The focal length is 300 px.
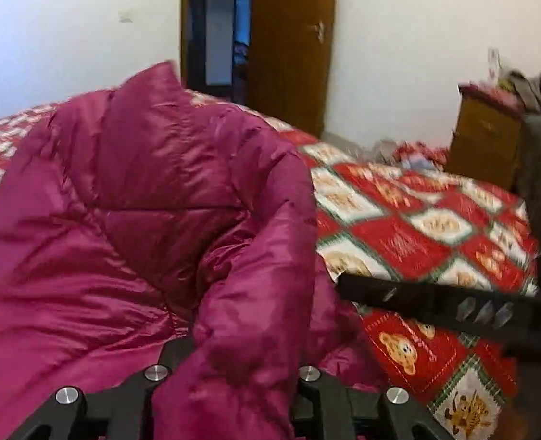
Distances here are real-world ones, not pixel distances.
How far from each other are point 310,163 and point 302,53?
7.103 feet

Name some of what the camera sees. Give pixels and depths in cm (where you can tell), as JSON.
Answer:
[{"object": "cluttered wooden cabinet", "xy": [485, 139]}, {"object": "magenta puffer jacket", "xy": [139, 215]}, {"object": "brown door", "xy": [294, 27], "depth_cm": 213.9}]

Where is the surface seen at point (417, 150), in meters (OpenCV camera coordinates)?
(0.917, -0.432, 1.644)

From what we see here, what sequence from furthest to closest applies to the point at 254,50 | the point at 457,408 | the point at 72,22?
the point at 254,50 → the point at 72,22 → the point at 457,408

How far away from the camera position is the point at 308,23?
201.9 centimetres

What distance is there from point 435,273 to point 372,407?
27.3 cm

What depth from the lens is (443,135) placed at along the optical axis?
1604mm

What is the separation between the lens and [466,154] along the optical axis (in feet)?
3.450

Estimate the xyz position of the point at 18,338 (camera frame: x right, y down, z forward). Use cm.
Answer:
(-14.0, 6.6, 11.1)

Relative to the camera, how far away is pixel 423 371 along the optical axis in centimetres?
18.7

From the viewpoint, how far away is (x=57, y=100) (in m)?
1.615

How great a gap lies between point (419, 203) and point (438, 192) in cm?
9.2

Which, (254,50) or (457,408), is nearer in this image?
(457,408)

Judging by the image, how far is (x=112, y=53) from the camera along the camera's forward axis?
1.733 metres

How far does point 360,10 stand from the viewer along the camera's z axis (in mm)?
1714

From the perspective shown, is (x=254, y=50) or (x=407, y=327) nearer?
(x=407, y=327)

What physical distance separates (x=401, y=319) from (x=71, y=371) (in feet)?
0.821

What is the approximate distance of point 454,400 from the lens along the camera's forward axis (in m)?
0.165
